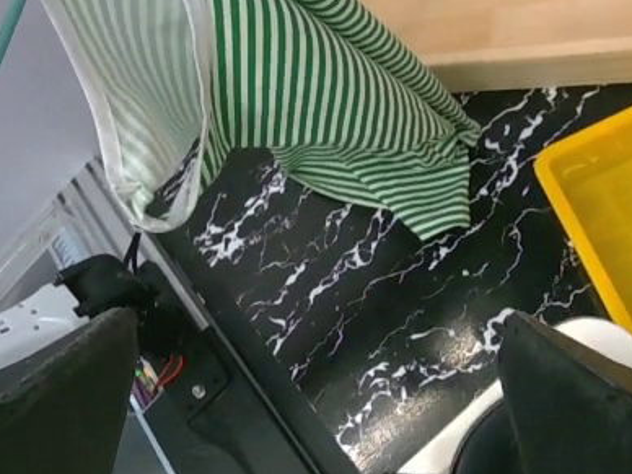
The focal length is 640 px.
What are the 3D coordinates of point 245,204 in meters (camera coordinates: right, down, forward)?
(-0.082, -0.038, 0.744)

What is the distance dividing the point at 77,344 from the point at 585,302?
50.5 cm

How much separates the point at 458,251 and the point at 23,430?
1.782 ft

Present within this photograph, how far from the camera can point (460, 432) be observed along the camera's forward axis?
29.1cm

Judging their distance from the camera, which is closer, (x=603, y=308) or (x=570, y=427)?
(x=570, y=427)

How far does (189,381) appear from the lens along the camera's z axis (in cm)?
68.5

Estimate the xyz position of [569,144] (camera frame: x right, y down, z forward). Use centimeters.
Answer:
(21.1, -7.7, 53.0)

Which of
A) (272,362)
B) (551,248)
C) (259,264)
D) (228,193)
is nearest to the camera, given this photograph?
(551,248)

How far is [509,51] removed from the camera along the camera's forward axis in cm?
59.6

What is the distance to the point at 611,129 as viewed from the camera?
1.701 ft

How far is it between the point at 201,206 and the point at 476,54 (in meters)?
0.362

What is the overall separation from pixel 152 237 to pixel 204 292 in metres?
0.117

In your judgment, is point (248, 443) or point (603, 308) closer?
point (603, 308)

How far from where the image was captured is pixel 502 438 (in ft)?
0.753

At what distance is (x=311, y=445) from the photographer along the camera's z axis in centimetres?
60.9

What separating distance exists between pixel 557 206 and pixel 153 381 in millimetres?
464

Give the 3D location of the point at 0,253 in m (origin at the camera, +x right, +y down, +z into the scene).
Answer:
(-0.449, 0.023, 0.906)

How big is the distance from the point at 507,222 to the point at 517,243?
0.023 meters

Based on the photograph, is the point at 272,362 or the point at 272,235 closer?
the point at 272,362

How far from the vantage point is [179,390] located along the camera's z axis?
2.261 ft

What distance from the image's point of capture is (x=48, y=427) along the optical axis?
0.102m

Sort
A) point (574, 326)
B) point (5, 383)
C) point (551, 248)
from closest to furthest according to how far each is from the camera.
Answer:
point (5, 383) → point (574, 326) → point (551, 248)

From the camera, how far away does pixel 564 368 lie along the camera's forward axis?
0.355 ft
